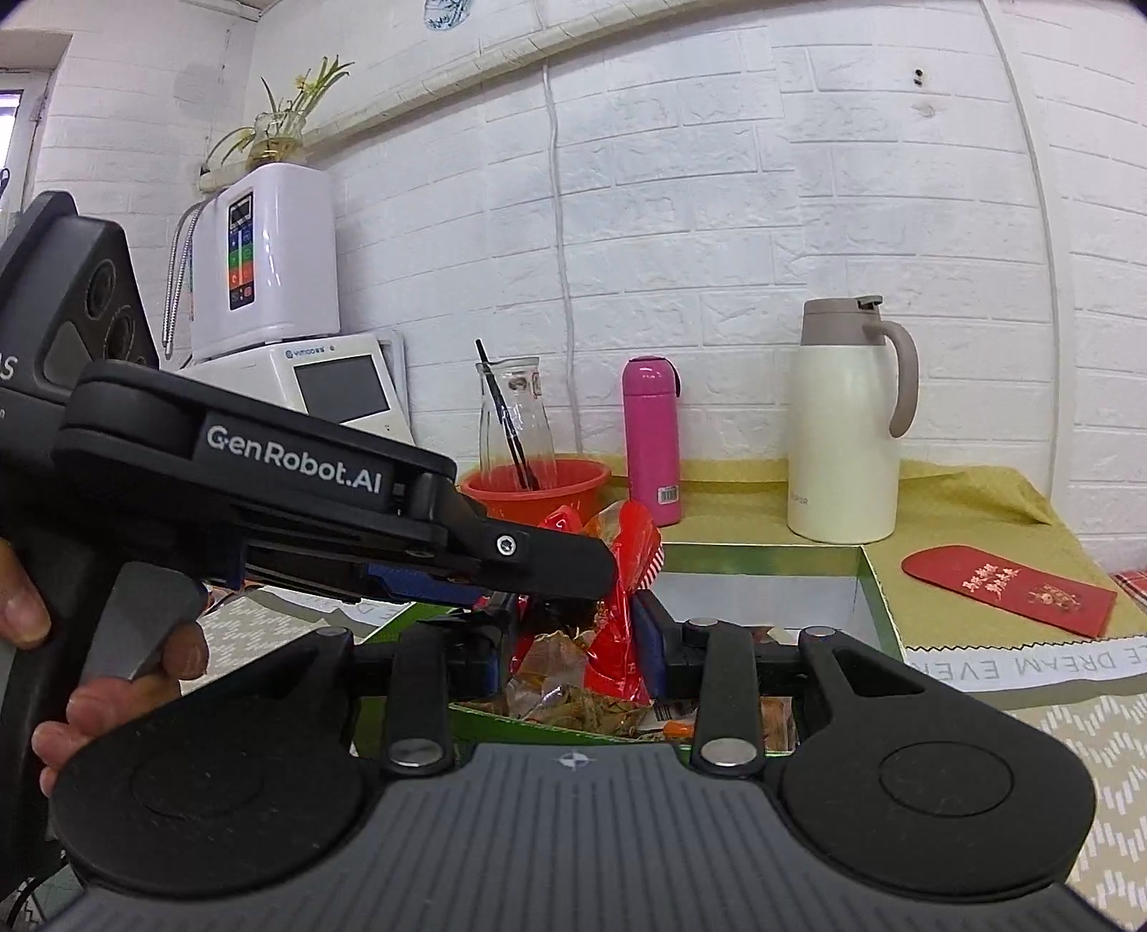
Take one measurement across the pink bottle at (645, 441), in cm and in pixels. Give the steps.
Actual size ≈ 6.2 cm
Edge pixels: (626, 441), (678, 441)
Size in the image = 678 - 626 = 52 px
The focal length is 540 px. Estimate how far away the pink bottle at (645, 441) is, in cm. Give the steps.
Distance from the camera = focal length × actual size / size in the image = 540 × 6.2 / 52 = 64.4 cm
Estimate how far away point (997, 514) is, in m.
0.505
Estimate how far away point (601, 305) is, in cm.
70.1
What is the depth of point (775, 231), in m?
0.589
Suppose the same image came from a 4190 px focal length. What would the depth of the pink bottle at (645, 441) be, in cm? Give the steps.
Distance from the camera = focal length × actual size / size in the image = 4190 × 6.2 / 52 = 499.6 cm
